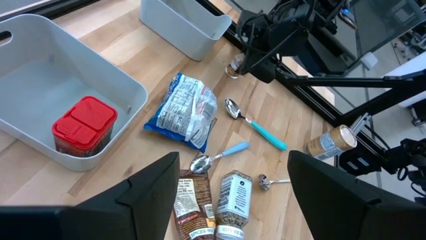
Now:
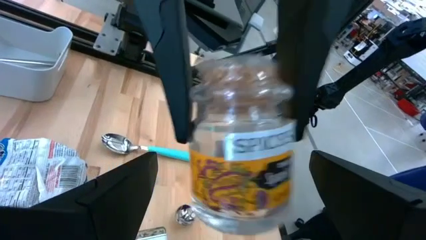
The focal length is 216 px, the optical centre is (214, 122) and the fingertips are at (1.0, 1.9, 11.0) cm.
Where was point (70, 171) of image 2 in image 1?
[209, 108]
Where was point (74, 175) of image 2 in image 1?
[210, 112]
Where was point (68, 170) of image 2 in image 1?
[208, 107]
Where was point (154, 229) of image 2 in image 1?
[244, 175]
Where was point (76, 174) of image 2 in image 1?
[211, 112]
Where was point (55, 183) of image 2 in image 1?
[200, 111]
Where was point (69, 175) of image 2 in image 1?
[208, 110]
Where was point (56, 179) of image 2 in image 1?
[201, 109]
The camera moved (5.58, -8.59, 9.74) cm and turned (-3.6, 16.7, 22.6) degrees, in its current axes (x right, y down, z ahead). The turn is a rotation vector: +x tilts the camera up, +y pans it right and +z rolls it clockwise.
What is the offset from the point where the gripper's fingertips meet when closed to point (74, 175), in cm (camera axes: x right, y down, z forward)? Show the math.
In image 1: (210, 112)
Lens distortion: small
Without the rotation = (210, 112) rotated by (3.6, -16.7, -22.6) degrees = (140, 113)
Shift in x = 140 − 74 = 66 px
Pixels from centre = 140 − 214 = -74 px
Depth = (focal length × move right − pixels from centre × move ahead) ÷ shift = (216 × 5.58 − (-74) × 9.74) ÷ 66 = (1205.28 − (-720.76)) ÷ 66 = 1926.04 ÷ 66 = 29.2 cm
Right of the camera ≈ -19.2 cm
Down from the camera ≈ 7.3 cm
From the fingertips = (right, down, depth) − fingertips = (-19.2, 7.3, 29.2) − (1.0, 1.9, 11.0) = (-20.2, 5.4, 18.2) cm
Would the fingertips close on that exact spot? no
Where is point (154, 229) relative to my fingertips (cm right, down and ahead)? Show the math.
In image 1: (244, 175)
Lens distortion: small
Without the rotation = (244, 175) rotated by (3.6, -16.7, -22.6) degrees = (197, 158)
Shift in y = 158 − 229 = -71 px
Pixels from centre = 158 − 122 = 36 px
Depth = (focal length × move down − pixels from centre × move ahead) ÷ shift = (216 × (-8.59) − 36 × 9.74) ÷ (-71) = (-1855.44 − 350.64) ÷ (-71) = -2206.08 ÷ (-71) = 31.1 cm
Right of the camera ≈ -8.8 cm
Down from the camera ≈ 15.6 cm
From the fingertips = (right, down, depth) − fingertips = (-8.8, 15.6, 31.1) − (1.0, 1.9, 11.0) = (-9.8, 13.7, 20.1) cm
Would the fingertips close on that exact spot? no
